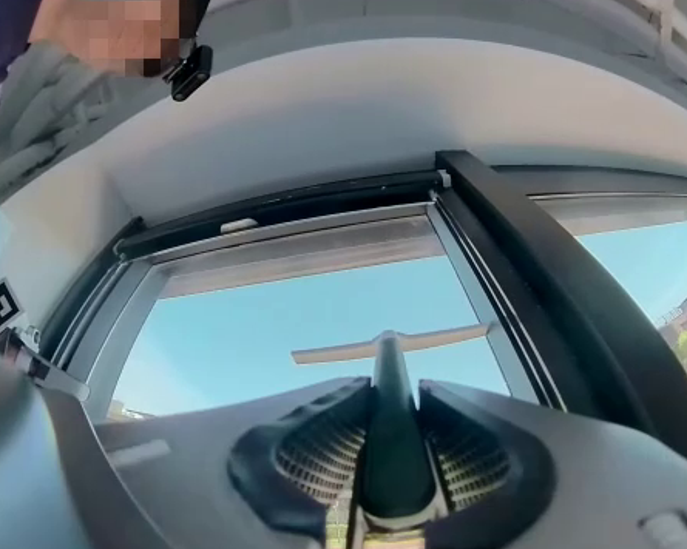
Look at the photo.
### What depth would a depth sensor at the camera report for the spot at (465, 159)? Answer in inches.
15.7 inches.

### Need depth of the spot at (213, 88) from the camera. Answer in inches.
14.6 inches.

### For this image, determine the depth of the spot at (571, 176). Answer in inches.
15.7 inches.

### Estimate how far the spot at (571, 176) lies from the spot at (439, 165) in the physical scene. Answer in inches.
15.0 inches.

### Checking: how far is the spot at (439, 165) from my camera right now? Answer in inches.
17.3 inches.

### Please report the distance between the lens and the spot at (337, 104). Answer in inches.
15.7 inches.

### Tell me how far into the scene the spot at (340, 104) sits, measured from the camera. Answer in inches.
15.7 inches.

